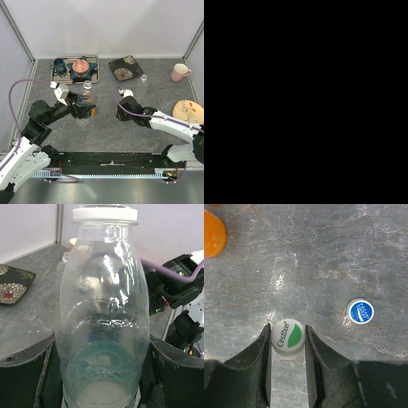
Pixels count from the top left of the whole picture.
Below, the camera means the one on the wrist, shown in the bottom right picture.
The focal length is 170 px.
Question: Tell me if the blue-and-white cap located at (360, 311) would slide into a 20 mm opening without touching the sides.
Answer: No.

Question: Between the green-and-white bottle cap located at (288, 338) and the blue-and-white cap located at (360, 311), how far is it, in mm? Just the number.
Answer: 107

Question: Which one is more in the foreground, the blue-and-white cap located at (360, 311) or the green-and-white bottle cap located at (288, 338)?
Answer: green-and-white bottle cap

